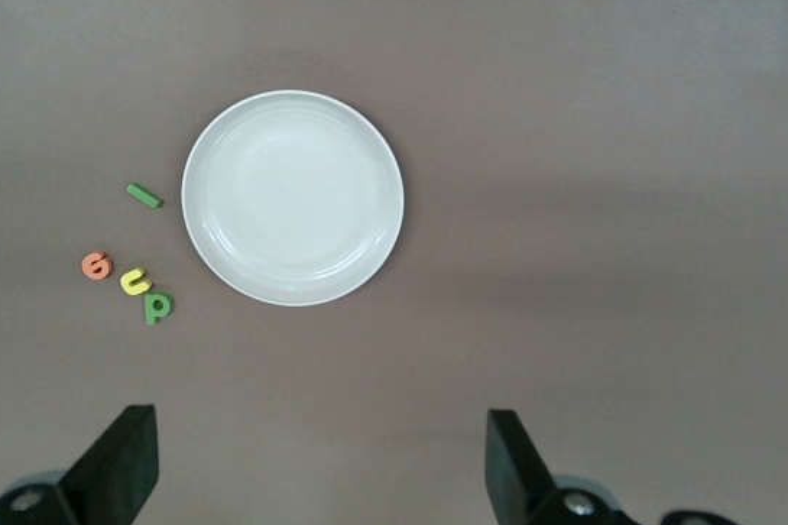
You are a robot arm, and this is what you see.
Before the grasp: does the plate fit within a 9 centimeters grip aperture?
[A] Yes
[B] No
[B] No
How far is the plate from me, looking through this camera?
[A] 52.0 centimeters
[B] 25.2 centimeters
[C] 36.2 centimeters
[D] 74.7 centimeters
[A] 52.0 centimeters
